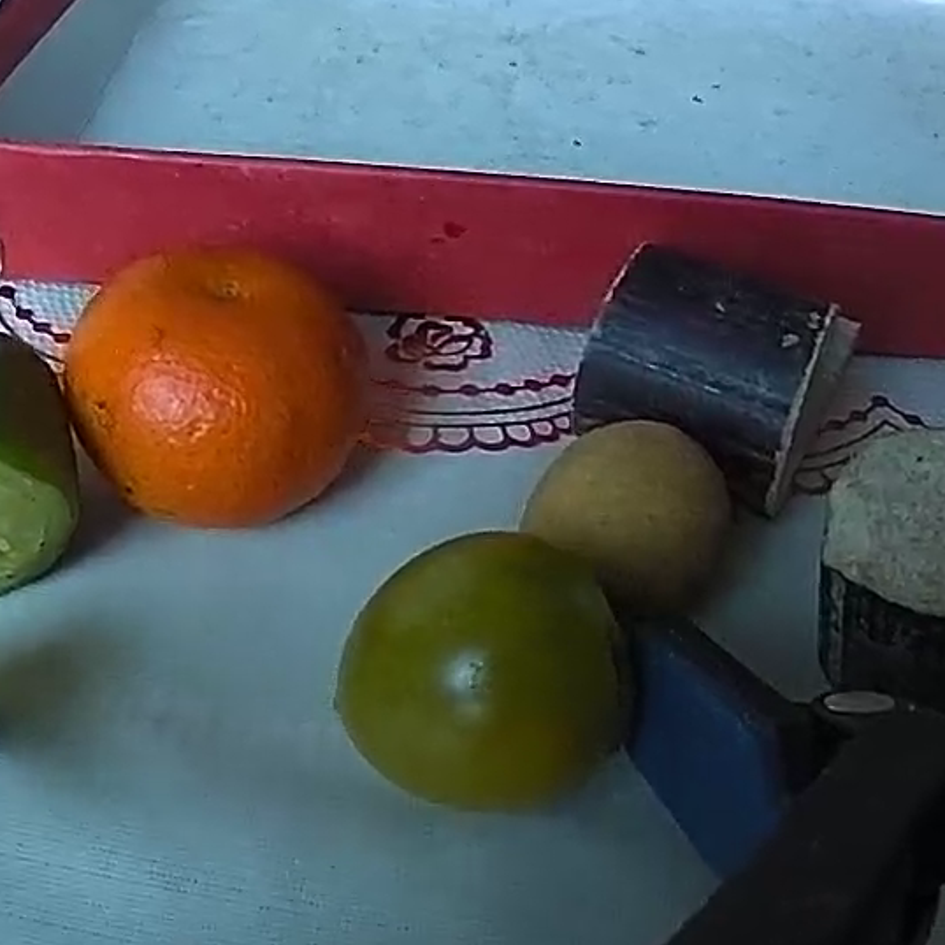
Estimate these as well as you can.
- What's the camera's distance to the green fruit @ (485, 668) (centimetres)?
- 13.6 cm
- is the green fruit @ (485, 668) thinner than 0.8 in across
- nope
